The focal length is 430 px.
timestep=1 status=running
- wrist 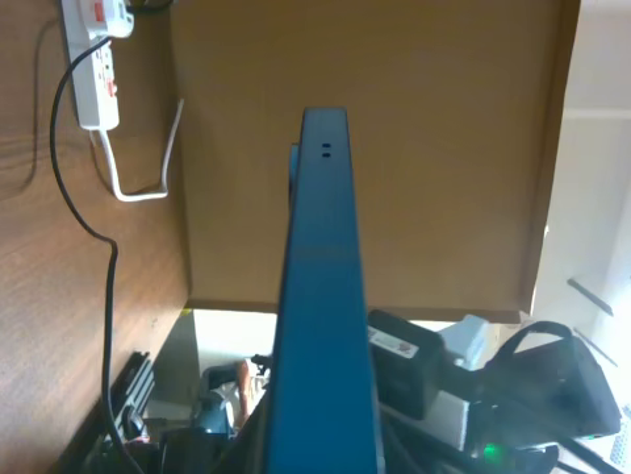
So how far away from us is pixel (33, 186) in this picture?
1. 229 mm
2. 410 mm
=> 2
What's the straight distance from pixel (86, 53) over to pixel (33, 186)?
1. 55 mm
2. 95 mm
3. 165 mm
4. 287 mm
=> 3
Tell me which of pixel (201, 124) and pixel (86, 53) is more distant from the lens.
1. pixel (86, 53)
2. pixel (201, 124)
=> 2
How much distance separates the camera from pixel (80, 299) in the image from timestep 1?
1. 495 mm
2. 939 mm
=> 1
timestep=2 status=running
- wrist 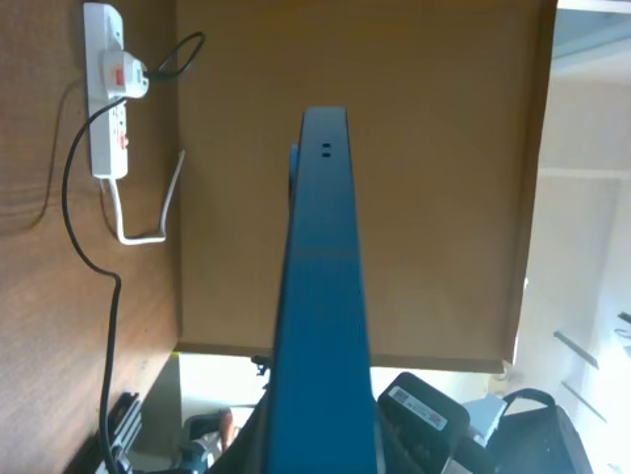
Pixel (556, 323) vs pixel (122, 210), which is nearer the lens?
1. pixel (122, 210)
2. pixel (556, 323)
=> 1
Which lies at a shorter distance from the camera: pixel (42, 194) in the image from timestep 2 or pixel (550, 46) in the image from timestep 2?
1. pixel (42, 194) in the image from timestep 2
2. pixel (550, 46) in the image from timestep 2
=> 1
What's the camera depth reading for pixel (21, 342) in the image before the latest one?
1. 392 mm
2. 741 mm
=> 1
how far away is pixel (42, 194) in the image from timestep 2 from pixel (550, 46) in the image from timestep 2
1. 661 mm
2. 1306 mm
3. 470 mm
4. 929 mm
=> 4
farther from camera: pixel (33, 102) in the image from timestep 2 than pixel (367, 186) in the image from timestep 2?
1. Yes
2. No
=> 2
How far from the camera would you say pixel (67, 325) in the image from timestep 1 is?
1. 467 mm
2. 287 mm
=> 1
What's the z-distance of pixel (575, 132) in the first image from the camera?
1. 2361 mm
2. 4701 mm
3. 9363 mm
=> 1
